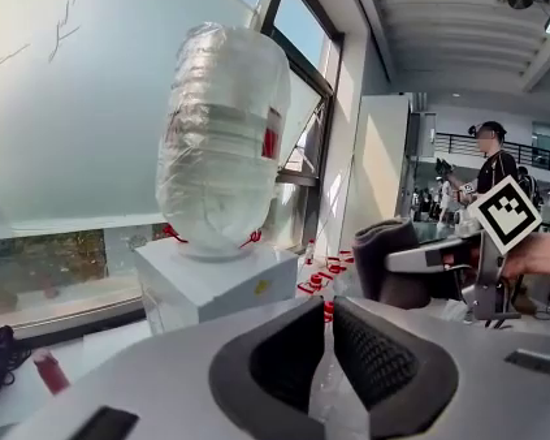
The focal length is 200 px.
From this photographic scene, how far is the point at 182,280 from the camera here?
347mm

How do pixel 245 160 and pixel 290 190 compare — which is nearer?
pixel 245 160

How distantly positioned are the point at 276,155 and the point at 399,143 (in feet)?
4.32

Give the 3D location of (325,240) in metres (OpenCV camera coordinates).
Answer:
(0.451, 0.188, 1.740)

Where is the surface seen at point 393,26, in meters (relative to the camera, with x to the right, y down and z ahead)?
(1.141, -2.098, 1.274)

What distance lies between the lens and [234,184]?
0.36 metres

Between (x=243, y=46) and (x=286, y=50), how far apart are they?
1064 millimetres

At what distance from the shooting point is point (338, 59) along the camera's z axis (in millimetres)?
1455

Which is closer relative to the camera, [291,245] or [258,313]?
[258,313]

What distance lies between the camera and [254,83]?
0.33 m

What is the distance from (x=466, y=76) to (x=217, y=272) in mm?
3314

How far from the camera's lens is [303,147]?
1.71 metres

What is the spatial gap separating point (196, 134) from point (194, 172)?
6.4 centimetres

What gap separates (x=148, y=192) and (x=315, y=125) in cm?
143.3

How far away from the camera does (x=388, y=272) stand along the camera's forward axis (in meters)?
0.22

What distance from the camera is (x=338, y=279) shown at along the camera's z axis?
1.20m

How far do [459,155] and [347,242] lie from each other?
625.1 cm

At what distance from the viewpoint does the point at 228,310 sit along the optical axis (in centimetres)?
34.0

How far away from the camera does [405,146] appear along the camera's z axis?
124.2cm

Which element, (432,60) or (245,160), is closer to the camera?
(245,160)

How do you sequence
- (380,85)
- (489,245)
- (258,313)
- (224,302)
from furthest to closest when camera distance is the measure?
(380,85)
(224,302)
(489,245)
(258,313)

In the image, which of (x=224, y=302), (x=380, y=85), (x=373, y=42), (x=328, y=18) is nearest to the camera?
(x=224, y=302)

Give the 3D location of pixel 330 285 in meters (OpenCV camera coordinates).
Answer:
(0.322, 0.402, 1.133)
